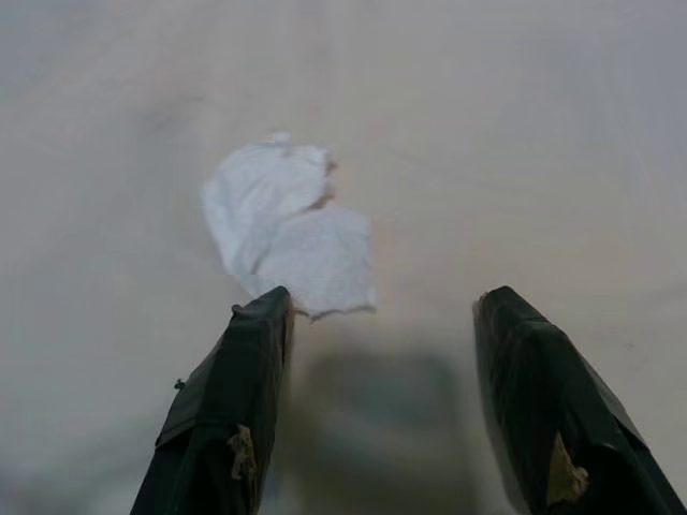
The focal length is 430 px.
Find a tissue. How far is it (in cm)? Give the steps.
Pixel: (284, 231)
Edges: (223, 262), (350, 210)
Apparent size = √((350 − 223)² + (262 − 210)²) = 137 px
Real size ≈ 3.8 cm
Distance from the camera = focal length × real size ÷ apparent size = 430 × 3.8 ÷ 137 = 11.9 cm
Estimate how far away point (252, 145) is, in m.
0.141
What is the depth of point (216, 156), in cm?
14.0
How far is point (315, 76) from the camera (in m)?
0.159
